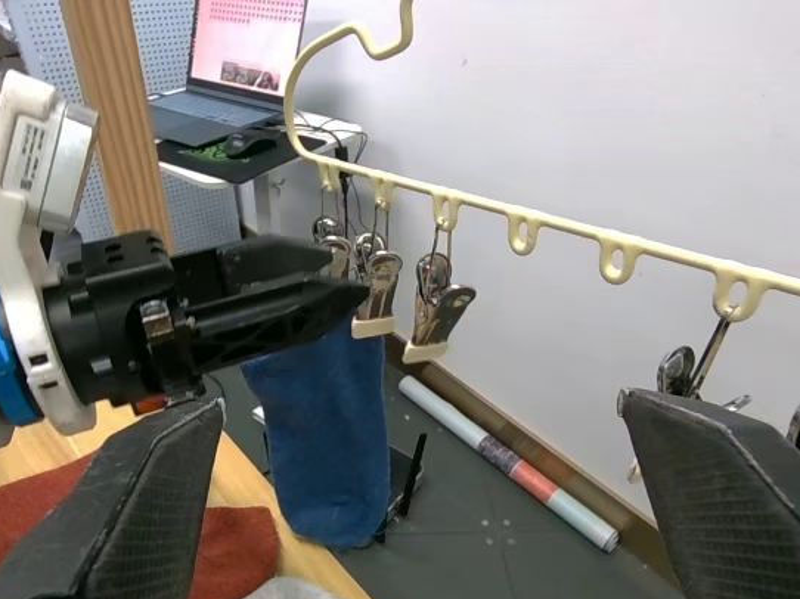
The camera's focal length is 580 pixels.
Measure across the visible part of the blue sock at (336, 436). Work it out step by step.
Physical span ≈ 7.3 cm
Edges: (270, 454), (386, 423)
Span in pixels = √((386 - 270)² + (454 - 423)²) = 120 px
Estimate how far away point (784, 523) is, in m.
0.07
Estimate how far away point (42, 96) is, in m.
0.16
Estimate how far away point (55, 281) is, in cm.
18.5
